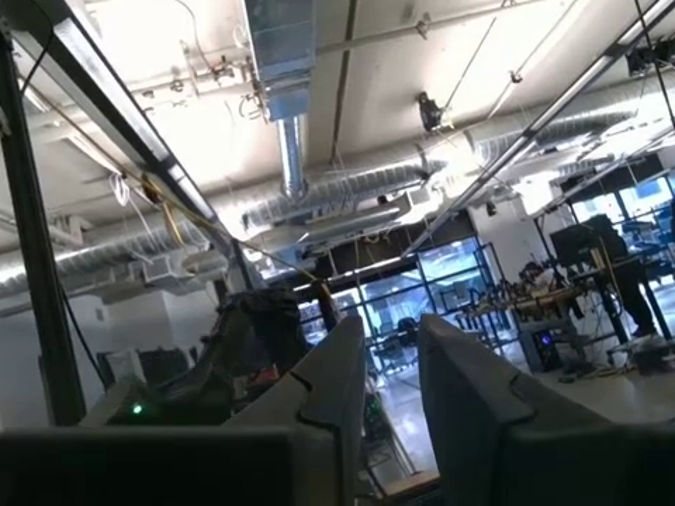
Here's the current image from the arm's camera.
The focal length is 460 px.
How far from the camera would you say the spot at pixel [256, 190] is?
approximately 443.3 cm
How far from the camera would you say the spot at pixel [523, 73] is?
approximately 405.2 cm
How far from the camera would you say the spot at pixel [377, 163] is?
approximately 460.3 cm
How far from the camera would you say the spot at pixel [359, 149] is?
approximately 454.6 cm
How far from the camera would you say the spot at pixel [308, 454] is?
approximately 4.1 cm
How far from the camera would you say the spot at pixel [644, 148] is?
approximately 516.6 cm
